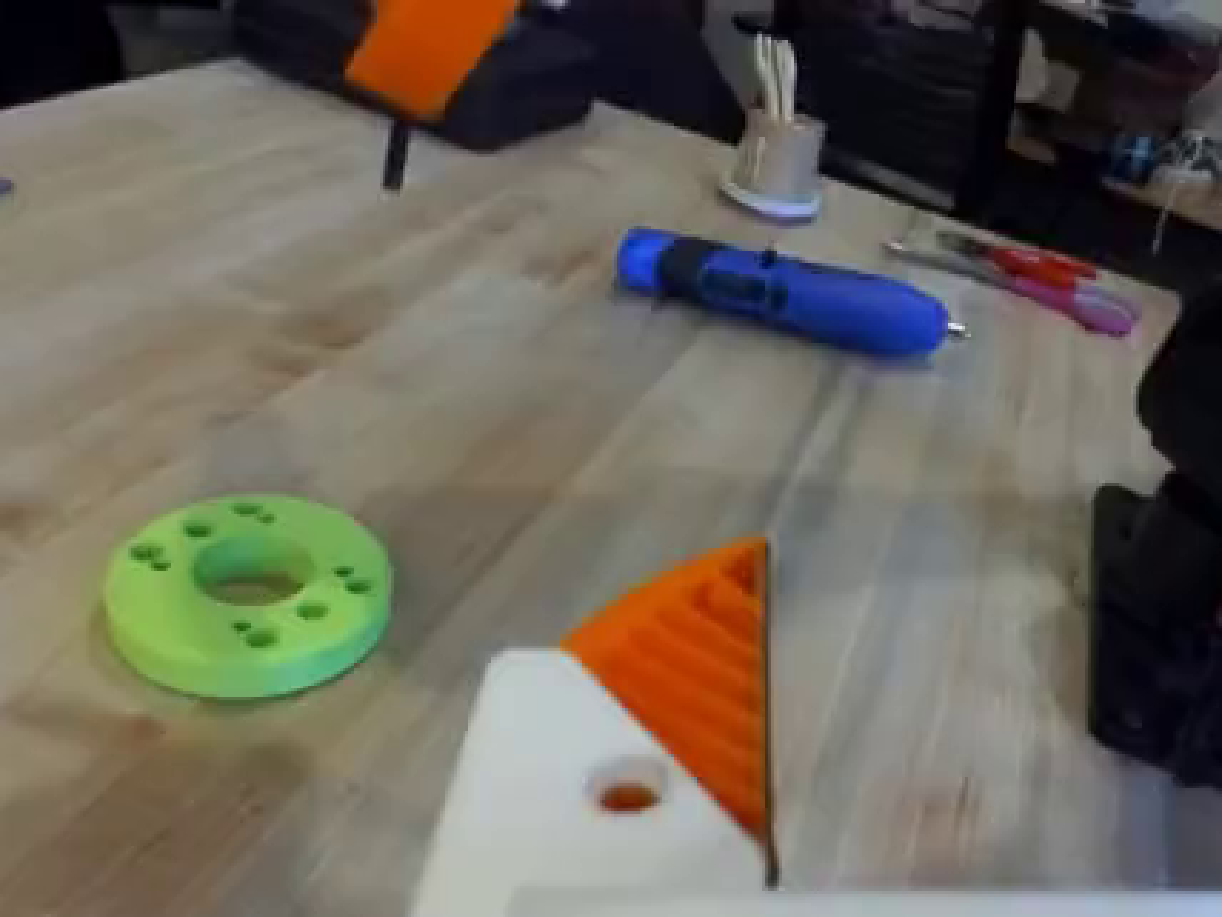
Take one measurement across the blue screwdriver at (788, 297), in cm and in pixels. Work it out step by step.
Actual span ≈ 4.3 cm
Edges: (782, 330), (797, 260)
Span in pixels = √((797 - 782)² + (330 - 260)²) = 72 px
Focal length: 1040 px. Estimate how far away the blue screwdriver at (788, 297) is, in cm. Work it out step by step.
Distance = focal length × actual span / span in pixels = 1040 × 4.3 / 72 = 62.1 cm
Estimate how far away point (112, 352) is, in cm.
47.3
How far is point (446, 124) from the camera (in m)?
0.772
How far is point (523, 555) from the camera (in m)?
0.426
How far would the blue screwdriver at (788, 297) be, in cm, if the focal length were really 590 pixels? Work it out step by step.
Distance = focal length × actual span / span in pixels = 590 × 4.3 / 72 = 35.2 cm
